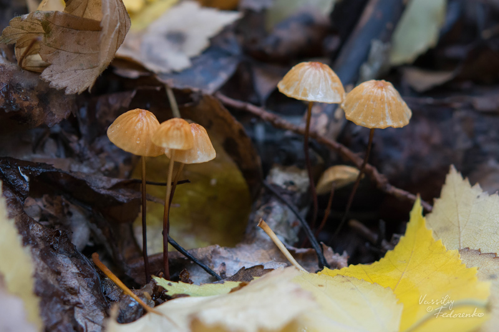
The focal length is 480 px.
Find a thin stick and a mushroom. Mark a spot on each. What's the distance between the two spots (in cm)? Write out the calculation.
Thin stick: pixel (327, 142), depth ≈ 14.6 cm
Mushroom: pixel (137, 144), depth ≈ 10.1 cm
Difference across the image ≈ 4.7 cm
Depth difference = 14.6 − 10.1 = 4.5 cm
Distance = √(difference across the image² + depth difference²) = √(4.7² + 4.5²) = 6.5 cm
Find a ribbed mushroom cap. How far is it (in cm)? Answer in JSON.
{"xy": [376, 106], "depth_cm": 11.5}
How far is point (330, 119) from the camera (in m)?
0.15
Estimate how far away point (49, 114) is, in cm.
11.3
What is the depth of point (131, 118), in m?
0.10
